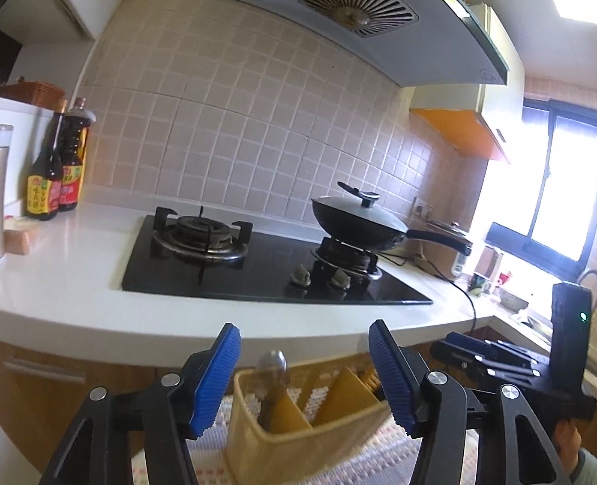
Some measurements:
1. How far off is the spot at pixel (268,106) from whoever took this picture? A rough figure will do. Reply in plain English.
The depth is 78 centimeters.
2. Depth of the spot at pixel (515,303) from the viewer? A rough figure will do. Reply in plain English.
I'd estimate 92 centimeters.
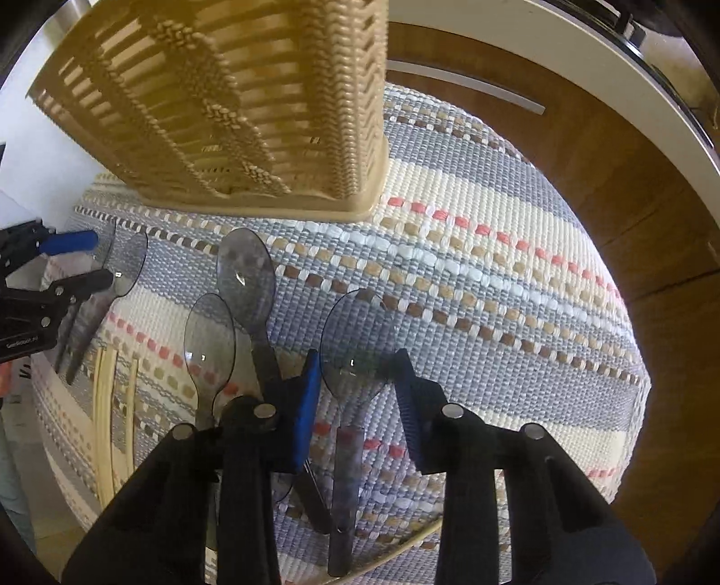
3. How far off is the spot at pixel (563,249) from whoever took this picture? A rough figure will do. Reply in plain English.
The depth is 14 centimeters.
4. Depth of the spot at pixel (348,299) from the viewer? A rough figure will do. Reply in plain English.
I'd estimate 14 centimeters.
